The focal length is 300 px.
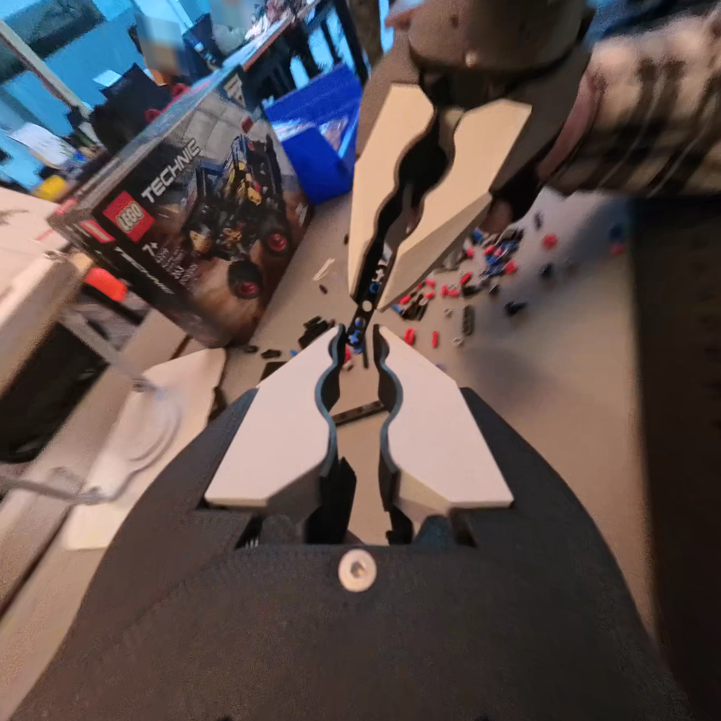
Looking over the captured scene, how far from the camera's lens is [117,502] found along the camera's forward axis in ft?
1.059

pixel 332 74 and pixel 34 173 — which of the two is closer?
pixel 332 74

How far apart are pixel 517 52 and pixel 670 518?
0.222 metres

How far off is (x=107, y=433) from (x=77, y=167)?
445.8 cm

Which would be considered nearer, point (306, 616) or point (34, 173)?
point (306, 616)

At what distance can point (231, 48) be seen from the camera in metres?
2.414

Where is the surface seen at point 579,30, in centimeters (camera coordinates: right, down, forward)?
(9.4, -14.2, 13.0)

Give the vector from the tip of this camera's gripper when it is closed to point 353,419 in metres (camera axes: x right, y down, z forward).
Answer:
(-0.006, 0.066, 0.106)

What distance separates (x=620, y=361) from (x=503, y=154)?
6.45 inches

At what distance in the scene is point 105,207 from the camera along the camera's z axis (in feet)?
0.789

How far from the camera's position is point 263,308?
0.401 m

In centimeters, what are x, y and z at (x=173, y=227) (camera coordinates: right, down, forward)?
(-17.8, -12.7, 28.7)

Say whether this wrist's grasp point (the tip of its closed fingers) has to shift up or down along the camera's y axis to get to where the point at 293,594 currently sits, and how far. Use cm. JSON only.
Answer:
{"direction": "down", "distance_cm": 5.1}

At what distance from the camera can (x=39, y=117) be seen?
4.439 metres

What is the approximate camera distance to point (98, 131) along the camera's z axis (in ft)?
9.318

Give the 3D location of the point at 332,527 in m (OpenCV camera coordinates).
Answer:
(-0.019, 0.118, 0.214)

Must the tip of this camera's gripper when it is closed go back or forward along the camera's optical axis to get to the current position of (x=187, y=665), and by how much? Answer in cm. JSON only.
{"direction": "back", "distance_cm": 11.2}

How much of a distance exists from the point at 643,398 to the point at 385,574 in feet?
0.689

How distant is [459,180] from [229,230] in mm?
299

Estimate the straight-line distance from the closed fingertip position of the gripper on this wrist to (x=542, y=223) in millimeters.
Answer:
249

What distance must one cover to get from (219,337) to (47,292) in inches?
5.79

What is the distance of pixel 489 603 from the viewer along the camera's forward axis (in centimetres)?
4.5

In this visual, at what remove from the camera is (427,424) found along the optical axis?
0.082 meters

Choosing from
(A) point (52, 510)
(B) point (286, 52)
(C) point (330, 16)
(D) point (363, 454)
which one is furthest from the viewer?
(C) point (330, 16)

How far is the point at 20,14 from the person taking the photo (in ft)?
12.992

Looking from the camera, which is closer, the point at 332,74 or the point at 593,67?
the point at 593,67

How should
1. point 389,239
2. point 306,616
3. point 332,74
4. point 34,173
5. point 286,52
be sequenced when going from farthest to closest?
point 34,173 → point 286,52 → point 332,74 → point 389,239 → point 306,616
